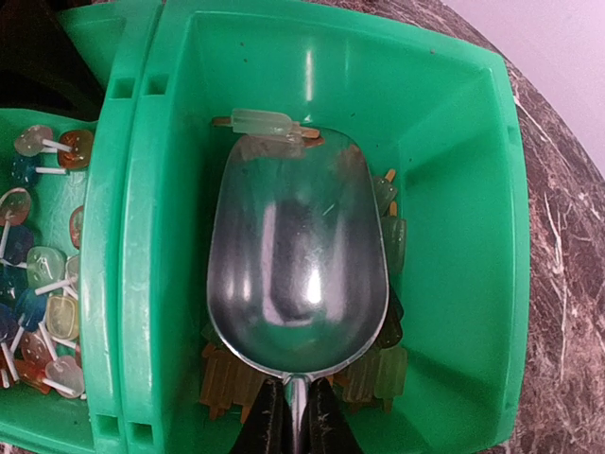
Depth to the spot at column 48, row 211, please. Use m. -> 0.131 metres
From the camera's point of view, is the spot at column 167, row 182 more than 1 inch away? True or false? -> true
